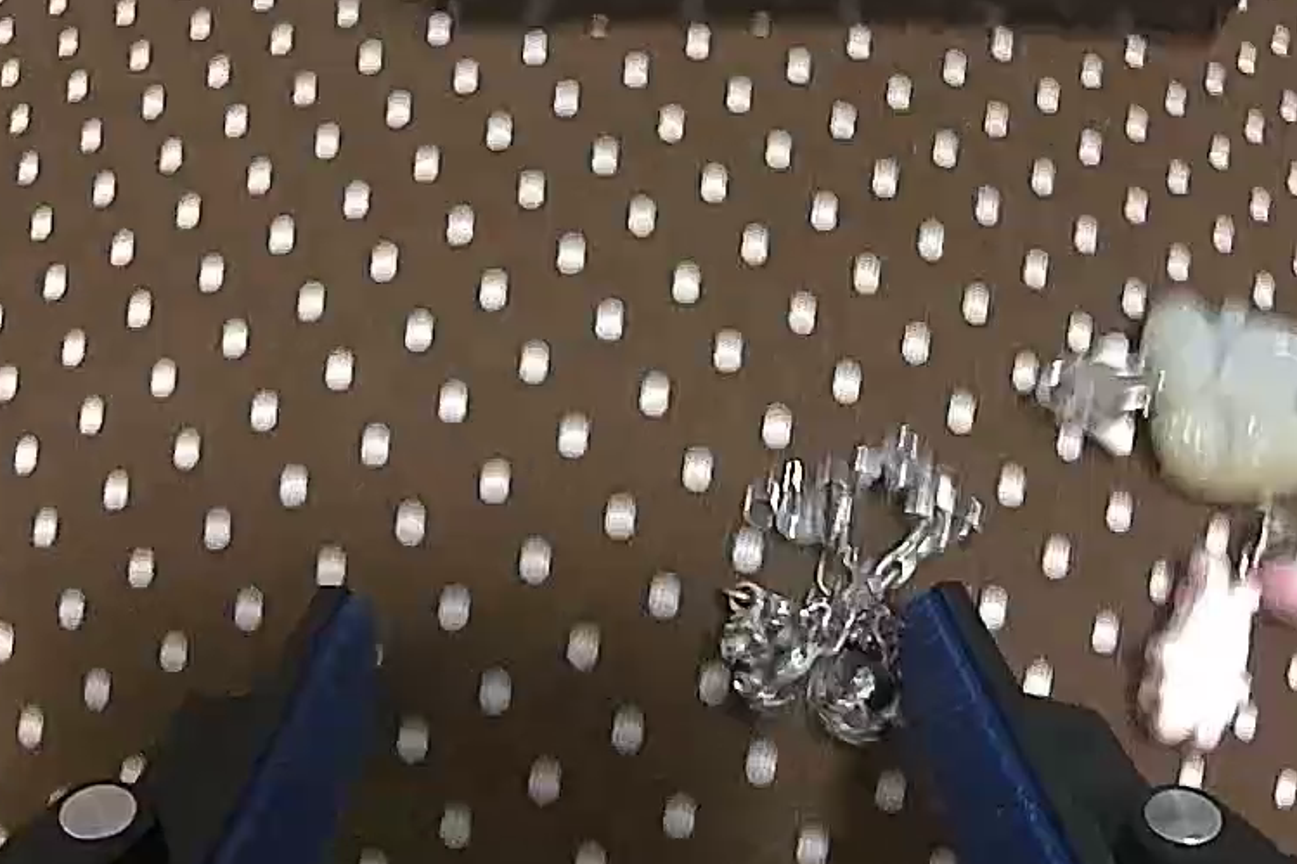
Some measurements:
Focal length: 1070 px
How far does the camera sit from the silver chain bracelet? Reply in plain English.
Approximately 0.131 m.
